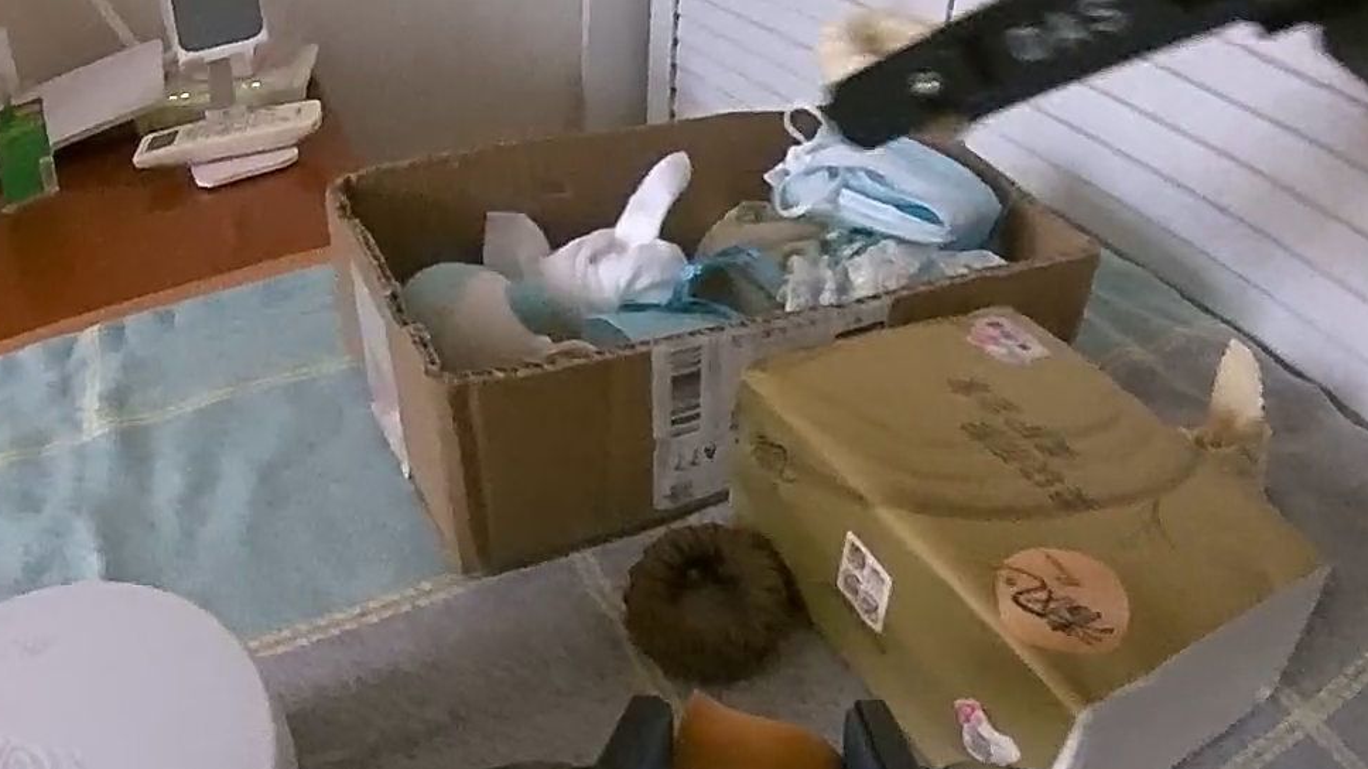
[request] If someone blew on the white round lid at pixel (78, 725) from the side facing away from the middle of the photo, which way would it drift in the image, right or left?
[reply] right
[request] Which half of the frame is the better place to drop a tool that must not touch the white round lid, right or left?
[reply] right
